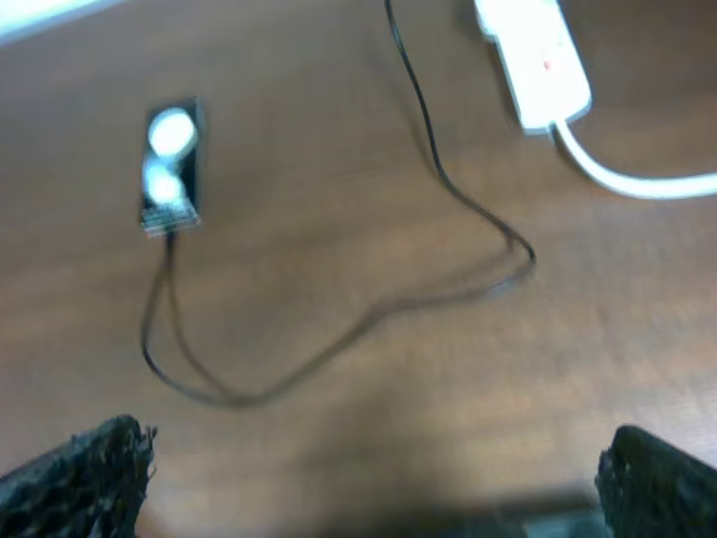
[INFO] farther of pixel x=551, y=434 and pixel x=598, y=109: Pixel x=598, y=109.
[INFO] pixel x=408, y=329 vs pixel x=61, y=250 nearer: Pixel x=408, y=329.
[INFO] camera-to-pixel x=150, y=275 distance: 517 millimetres.
